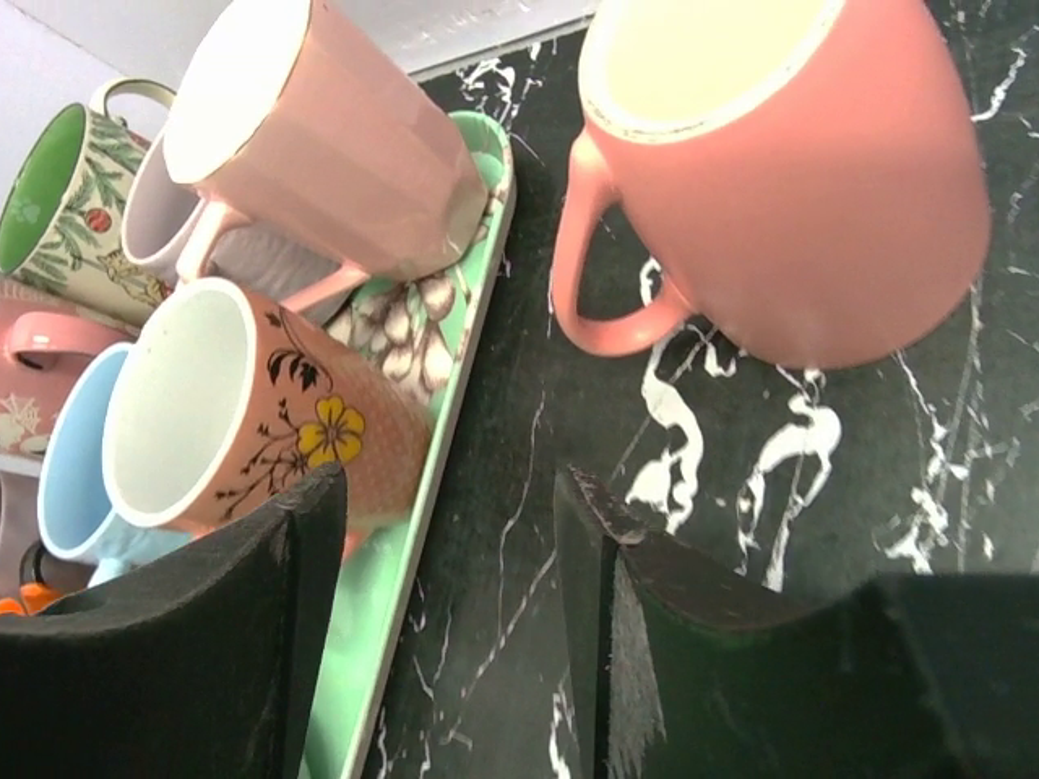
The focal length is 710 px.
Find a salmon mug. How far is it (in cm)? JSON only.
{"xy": [776, 145], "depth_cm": 13.5}
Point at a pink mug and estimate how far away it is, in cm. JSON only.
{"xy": [20, 341], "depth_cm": 30.7}
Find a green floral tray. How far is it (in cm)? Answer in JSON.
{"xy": [408, 323], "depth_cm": 32.2}
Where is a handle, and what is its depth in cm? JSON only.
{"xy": [622, 336], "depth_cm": 22.8}
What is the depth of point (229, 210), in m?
0.249
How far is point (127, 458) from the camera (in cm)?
23.5
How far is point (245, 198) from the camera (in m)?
0.243
